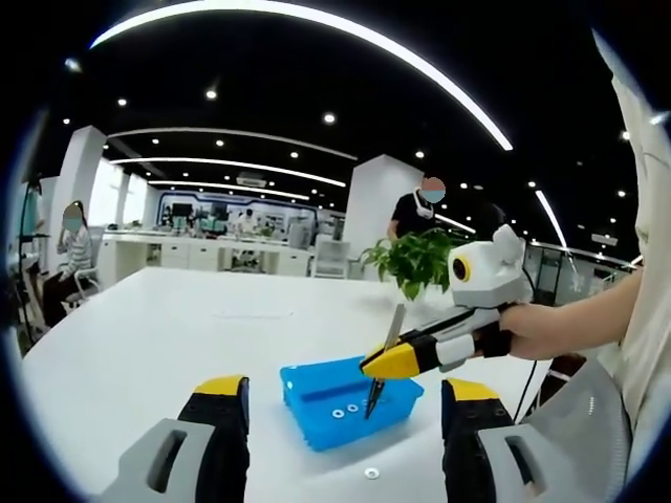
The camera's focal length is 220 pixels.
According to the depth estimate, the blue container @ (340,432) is 7.7 inches from the camera.
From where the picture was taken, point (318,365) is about 11.6 inches away.
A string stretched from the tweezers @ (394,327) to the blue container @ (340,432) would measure 5.2 inches.
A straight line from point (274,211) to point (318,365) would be 208.3 inches long.
